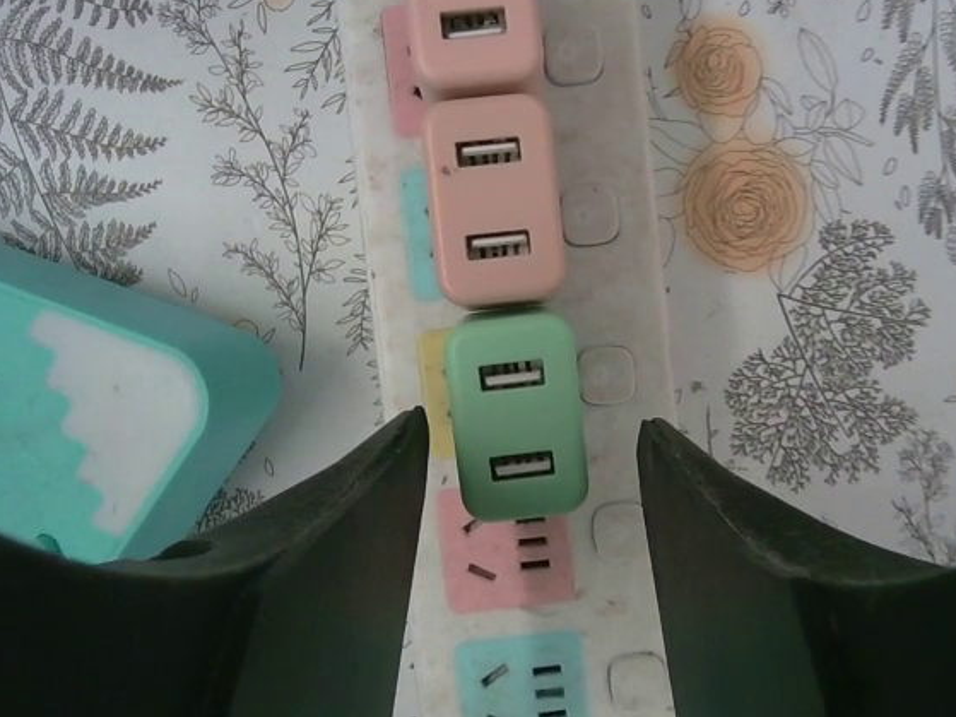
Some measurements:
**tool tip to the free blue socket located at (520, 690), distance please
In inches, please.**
3.1

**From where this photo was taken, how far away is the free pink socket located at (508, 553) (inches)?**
7.0

